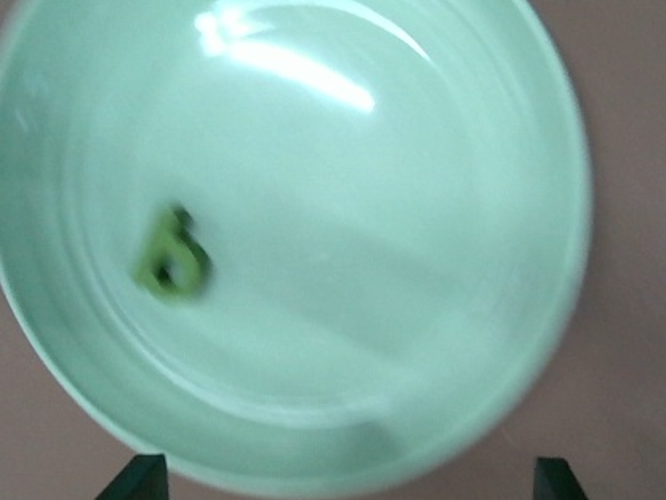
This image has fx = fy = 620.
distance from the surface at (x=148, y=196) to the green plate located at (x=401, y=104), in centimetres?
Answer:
Roughly 9.7 cm
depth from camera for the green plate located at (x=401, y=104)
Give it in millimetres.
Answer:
Roughly 206 mm
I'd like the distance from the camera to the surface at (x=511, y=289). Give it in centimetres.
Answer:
Roughly 20.1 cm
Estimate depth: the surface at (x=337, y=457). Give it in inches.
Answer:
Roughly 8.6 in
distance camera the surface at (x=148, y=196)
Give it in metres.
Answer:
Roughly 0.230 m
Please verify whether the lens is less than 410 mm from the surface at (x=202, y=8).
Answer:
Yes
